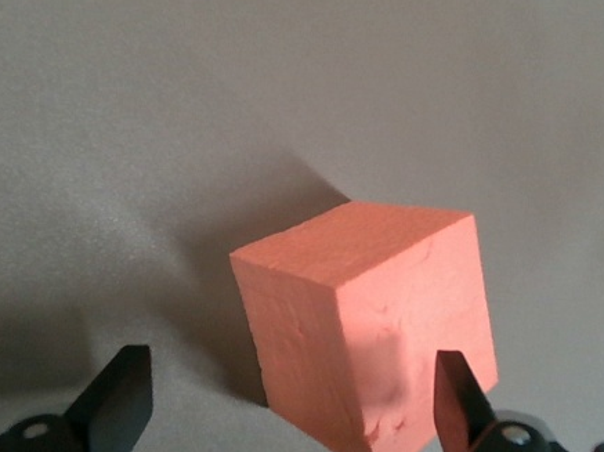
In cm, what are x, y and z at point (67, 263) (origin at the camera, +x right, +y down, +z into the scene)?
(-6.5, 1.0, 15.2)

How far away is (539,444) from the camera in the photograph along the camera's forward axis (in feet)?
0.351

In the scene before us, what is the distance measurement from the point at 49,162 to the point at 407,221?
10.5 cm

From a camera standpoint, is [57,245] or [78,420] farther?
[57,245]

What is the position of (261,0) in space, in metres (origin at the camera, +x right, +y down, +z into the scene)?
(-0.014, -0.077, 0.180)

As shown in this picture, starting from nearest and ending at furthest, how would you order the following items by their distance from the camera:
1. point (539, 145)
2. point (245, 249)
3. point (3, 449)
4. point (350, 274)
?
1. point (3, 449)
2. point (350, 274)
3. point (245, 249)
4. point (539, 145)

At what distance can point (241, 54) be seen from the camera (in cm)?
17.8

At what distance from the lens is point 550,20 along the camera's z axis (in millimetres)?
285

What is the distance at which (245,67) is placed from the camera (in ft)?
0.586

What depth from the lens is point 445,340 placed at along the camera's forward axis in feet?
0.523

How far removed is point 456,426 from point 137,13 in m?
0.144

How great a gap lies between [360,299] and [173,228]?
0.065m

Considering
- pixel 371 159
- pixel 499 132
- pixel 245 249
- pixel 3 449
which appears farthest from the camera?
pixel 499 132

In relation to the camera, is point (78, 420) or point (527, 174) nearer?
point (78, 420)

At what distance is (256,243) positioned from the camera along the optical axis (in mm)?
185

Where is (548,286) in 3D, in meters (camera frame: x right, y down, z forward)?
(0.139, 0.034, 0.299)

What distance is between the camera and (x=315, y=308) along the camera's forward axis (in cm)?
14.5

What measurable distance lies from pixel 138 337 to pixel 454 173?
15.5cm

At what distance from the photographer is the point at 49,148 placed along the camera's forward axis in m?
0.147

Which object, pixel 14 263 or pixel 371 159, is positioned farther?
pixel 371 159

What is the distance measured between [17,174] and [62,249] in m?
0.023

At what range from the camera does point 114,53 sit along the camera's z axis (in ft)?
0.506

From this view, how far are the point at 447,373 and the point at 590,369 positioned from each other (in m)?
0.243
